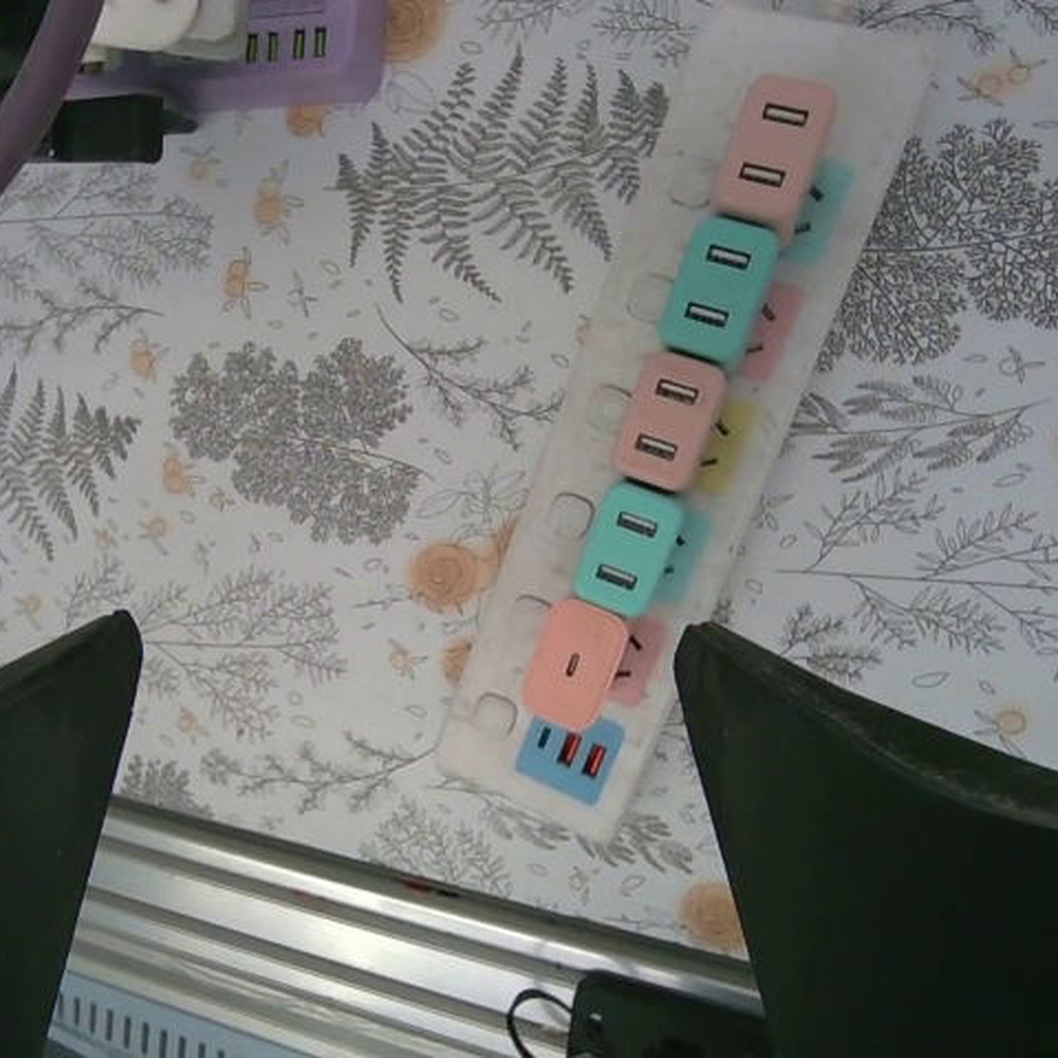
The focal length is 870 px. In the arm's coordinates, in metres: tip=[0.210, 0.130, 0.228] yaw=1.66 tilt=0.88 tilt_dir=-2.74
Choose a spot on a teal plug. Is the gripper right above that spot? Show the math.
Teal plug: pixel (730, 258)
Spot straight below the gripper: (585, 559)
Gap right in the picture ≈ 0.051 m
Gap up in the picture ≈ 0.096 m
Picture right, in the arm's axes = (cos(yaw), sin(yaw)) = (cos(1.66), sin(1.66)) = (-0.089, 0.996)
Picture up, in the arm's axes = (-sin(yaw), cos(yaw)) = (-0.996, -0.089)
Move = gap right × picture right + gap up × picture up = 0.051 × (-0.089, 0.996) + 0.096 × (-0.996, -0.089) = (-0.100, 0.042) m
New position = tip + move = (0.210, 0.130) + (-0.100, 0.042) = (0.110, 0.172) m
Length of the move = √((-0.100)² + 0.042²) = 0.108 m
Lined up (within 0.02 m)? 0.108 ≥ 0.02, so no
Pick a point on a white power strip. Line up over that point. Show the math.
White power strip: pixel (878, 71)
Spot straight below the gripper: (585, 559)
Gap right in the picture ≈ 0.095 m
Gap up in the picture ≈ 0.163 m
Picture right, in the arm's axes = (cos(yaw), sin(yaw)) = (cos(1.66), sin(1.66)) = (-0.089, 0.996)
Picture up, in the arm's axes = (-sin(yaw), cos(yaw)) = (-0.996, -0.089)
Move = gap right × picture right + gap up × picture up = 0.095 × (-0.089, 0.996) + 0.163 × (-0.996, -0.089) = (-0.171, 0.080) m
New position = tip + move = (0.210, 0.130) + (-0.171, 0.080) = (0.039, 0.210) m
Length of the move = √((-0.171)² + 0.080²) = 0.189 m
Already lined up (within 0.02 m)? 0.189 ≥ 0.02, so no
